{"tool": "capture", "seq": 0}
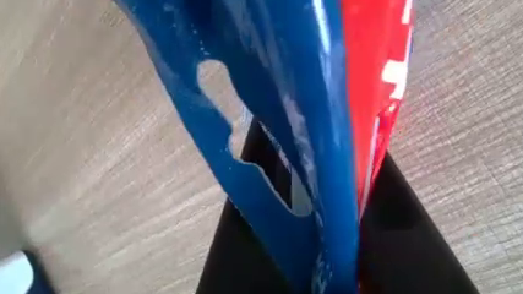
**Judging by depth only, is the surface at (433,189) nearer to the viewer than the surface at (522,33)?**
No

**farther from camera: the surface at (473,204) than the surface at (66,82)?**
No

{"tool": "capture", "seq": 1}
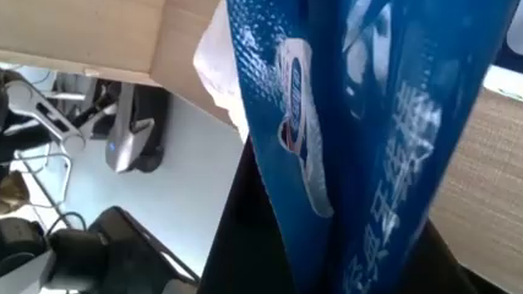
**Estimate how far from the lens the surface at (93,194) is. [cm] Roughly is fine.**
250 cm

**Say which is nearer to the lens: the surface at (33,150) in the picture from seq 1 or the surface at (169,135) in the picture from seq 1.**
The surface at (169,135) in the picture from seq 1

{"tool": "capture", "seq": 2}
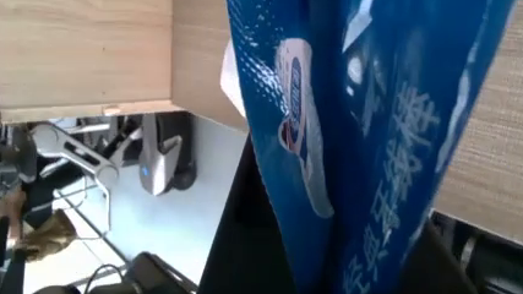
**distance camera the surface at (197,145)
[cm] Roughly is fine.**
193 cm

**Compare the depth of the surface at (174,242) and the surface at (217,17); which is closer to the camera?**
The surface at (217,17)

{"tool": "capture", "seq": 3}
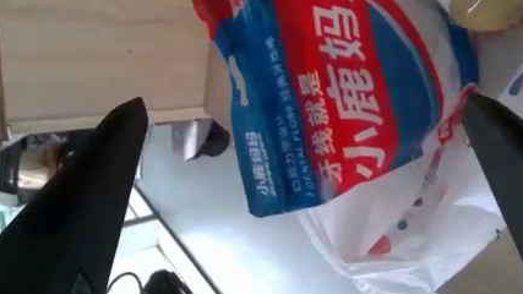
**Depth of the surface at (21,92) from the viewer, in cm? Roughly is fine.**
44 cm

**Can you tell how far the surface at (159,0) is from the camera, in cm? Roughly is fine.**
48 cm

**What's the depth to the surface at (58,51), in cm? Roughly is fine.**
44 cm

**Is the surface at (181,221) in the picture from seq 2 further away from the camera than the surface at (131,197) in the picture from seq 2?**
No

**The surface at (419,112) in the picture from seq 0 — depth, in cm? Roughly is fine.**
15 cm

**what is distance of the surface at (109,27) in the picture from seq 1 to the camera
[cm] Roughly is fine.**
64 cm

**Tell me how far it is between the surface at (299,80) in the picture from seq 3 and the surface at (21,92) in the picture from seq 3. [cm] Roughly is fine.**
37 cm

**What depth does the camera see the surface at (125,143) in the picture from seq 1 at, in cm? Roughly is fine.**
183 cm

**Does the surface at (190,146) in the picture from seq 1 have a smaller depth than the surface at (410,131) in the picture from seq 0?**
No

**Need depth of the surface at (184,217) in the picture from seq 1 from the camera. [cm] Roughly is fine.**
184 cm

